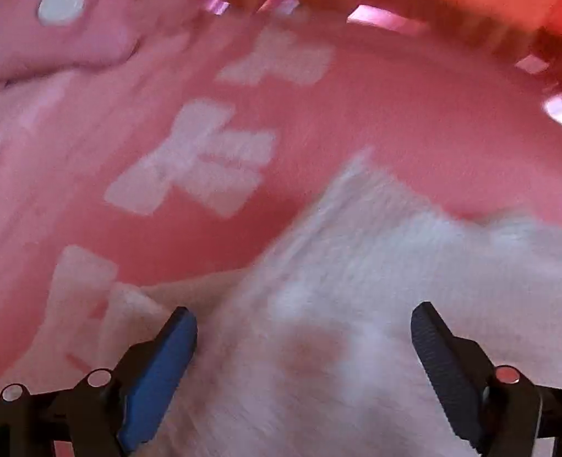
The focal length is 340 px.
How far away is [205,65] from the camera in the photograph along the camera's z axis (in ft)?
0.979

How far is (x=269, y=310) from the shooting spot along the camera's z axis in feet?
0.460

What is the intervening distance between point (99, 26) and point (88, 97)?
0.270 feet

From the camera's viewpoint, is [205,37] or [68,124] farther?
[205,37]

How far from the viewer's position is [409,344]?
0.441ft

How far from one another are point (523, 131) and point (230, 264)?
0.321 m

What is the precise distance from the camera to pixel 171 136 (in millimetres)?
246

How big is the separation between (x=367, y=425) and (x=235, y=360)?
59 millimetres

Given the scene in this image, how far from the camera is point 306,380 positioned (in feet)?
0.409

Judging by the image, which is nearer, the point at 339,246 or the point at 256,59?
the point at 339,246

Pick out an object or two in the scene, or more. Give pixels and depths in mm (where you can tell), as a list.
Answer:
- pink blanket (27,189): 205 mm
- small cream knit sweater (412,298)
- pink pillow (66,18): 246 mm

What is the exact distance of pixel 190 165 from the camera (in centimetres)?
23.1

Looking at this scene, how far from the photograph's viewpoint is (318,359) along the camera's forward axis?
130 mm

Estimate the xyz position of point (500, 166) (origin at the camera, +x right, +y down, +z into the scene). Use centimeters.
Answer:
(19.2, -5.4, 25.1)

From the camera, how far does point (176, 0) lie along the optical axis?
305 mm

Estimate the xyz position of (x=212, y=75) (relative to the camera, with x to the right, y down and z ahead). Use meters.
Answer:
(-0.067, -0.143, 0.292)

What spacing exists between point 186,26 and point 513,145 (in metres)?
0.373

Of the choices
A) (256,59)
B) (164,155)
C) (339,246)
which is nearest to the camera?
(339,246)
